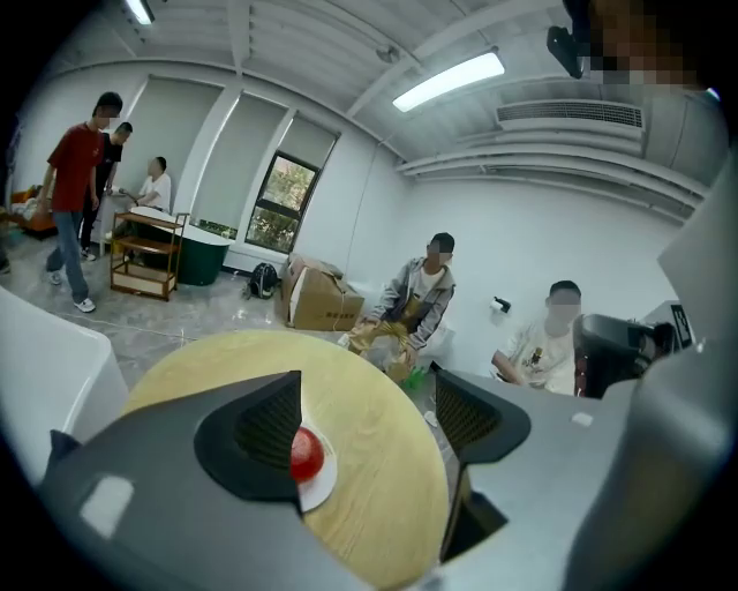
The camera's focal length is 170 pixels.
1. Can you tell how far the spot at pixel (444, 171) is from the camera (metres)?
2.256 metres.
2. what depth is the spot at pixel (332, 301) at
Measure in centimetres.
174.5 centimetres from the camera.
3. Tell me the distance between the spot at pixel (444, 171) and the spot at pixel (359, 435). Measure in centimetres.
Best guess: 313.6 centimetres.
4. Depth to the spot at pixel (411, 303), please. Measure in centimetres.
About 128.0 centimetres.
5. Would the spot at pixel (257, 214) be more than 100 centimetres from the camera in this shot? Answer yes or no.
yes
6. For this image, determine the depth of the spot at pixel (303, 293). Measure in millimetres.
The spot at pixel (303, 293) sits about 1539 millimetres away.
